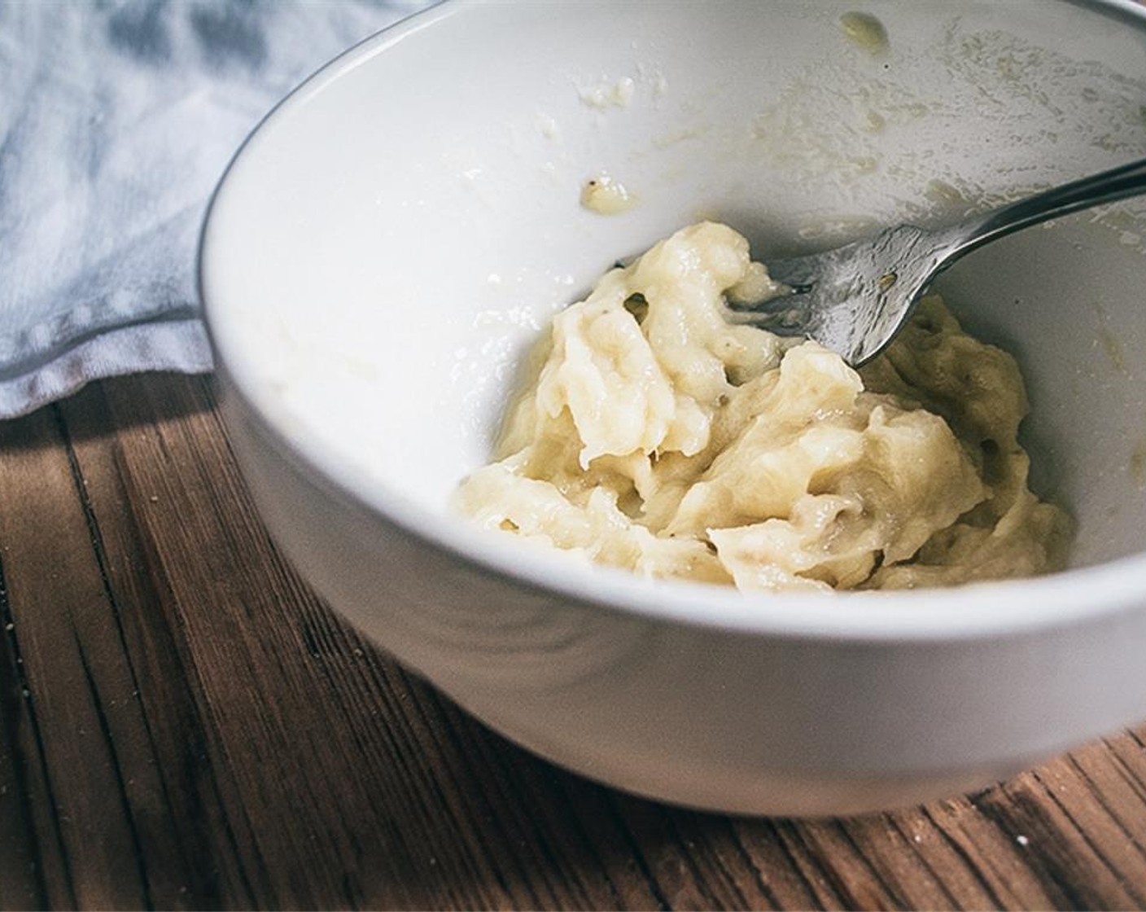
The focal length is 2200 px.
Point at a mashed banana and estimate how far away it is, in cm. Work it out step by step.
Location: (763, 443)
Opposite edges: (516, 401), (1066, 516)
Size in pixels = sqrt((1066 - 516)**2 + (516 - 401)**2) = 562 px
Actual size ~ 8.5 cm
Distance from the camera = focal length * actual size / size in pixels = 2200 * 8.5 / 562 = 33.3 cm
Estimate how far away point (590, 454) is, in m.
0.330
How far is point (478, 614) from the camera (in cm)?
25.7
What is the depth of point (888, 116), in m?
0.358
